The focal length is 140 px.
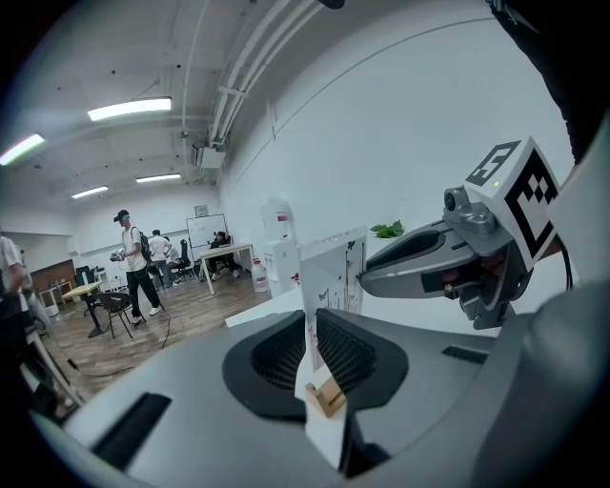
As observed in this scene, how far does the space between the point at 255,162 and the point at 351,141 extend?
1567 mm

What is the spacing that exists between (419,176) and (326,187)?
675 mm

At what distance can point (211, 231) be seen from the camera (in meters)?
3.615

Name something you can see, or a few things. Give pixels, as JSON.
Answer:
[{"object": "wooden holder", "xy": [326, 396]}]

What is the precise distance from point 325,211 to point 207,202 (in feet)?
14.707

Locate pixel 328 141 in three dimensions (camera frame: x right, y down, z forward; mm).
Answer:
(168, -796, 1004)

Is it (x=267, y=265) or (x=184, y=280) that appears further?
(x=184, y=280)

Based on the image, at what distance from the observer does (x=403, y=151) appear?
65.3 cm

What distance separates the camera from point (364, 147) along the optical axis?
2.682 ft

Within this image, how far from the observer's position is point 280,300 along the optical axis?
44.0 cm

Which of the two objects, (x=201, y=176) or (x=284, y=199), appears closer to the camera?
(x=284, y=199)

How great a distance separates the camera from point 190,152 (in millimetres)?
2452

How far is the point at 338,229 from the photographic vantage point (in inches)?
43.53

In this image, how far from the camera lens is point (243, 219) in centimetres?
265.7

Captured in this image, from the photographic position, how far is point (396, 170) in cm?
71.1

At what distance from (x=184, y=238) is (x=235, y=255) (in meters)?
1.837

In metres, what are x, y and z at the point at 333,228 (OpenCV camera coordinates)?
(0.210, -0.111, 1.149)

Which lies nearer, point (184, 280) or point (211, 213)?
point (184, 280)
